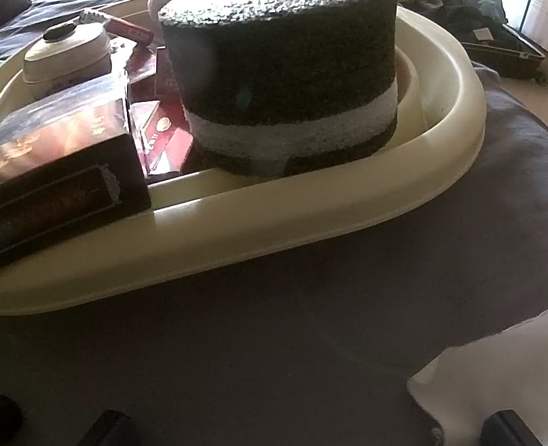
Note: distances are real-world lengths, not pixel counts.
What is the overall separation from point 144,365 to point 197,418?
0.080 feet

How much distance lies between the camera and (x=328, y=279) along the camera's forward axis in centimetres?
13.2

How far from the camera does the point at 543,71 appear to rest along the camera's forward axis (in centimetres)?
143.7

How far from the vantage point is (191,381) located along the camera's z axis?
111 millimetres

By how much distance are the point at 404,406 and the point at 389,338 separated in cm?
2.1

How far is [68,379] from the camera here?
0.114 m

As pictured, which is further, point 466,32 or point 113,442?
point 466,32

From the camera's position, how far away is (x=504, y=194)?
0.153 meters

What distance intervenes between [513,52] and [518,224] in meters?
1.583

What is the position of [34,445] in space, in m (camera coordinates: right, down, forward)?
(-0.074, 0.062, 0.098)

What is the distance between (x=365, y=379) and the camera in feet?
0.353

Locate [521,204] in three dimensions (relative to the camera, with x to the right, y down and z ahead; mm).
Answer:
(99, -11, 149)

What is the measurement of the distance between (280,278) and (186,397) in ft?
0.157

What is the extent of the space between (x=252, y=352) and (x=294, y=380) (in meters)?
0.015

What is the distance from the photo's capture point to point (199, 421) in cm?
10.2

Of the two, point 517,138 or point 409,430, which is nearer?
point 409,430

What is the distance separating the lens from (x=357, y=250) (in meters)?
0.139

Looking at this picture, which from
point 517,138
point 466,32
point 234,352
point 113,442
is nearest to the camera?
point 113,442

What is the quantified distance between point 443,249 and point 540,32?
1848 millimetres

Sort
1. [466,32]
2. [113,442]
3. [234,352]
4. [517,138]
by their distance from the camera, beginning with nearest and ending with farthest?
[113,442]
[234,352]
[517,138]
[466,32]

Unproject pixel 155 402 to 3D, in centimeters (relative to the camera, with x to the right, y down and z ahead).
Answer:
(-3.4, 4.9, 10.7)

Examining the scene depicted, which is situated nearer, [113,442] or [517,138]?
[113,442]

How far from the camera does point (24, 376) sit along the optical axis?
115 mm
